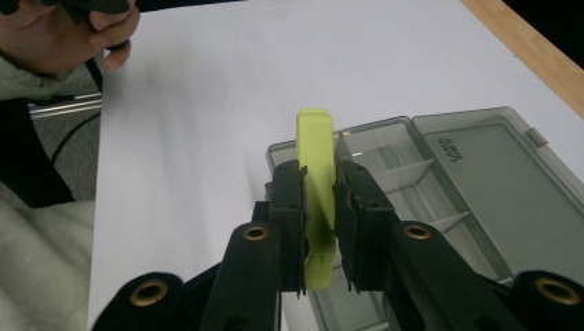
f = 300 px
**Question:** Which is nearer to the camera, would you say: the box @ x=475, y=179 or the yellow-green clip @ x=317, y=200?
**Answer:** The yellow-green clip.

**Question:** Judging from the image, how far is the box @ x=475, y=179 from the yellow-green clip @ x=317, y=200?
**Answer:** 24.0 cm.

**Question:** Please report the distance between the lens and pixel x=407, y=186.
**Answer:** 27.3 cm.

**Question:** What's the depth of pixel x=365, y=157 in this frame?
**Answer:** 29.0 cm.

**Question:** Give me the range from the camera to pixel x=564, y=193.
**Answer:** 26.9 cm.

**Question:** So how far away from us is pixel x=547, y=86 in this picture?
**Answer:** 35.3 cm.

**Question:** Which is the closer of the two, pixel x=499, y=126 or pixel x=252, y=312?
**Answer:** Pixel x=252, y=312.

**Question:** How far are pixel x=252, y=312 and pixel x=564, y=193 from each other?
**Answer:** 33.7 cm.

